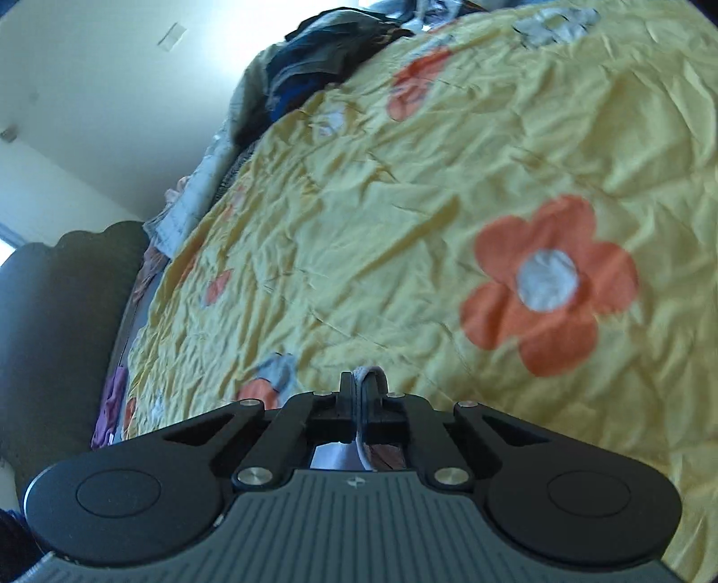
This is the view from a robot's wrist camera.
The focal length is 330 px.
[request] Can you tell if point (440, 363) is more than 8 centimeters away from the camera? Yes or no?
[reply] yes
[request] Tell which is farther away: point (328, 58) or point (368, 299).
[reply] Point (328, 58) is farther.
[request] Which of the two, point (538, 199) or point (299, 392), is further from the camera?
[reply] I think point (299, 392).
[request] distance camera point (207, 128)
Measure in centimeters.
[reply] I'd say 176 centimeters.
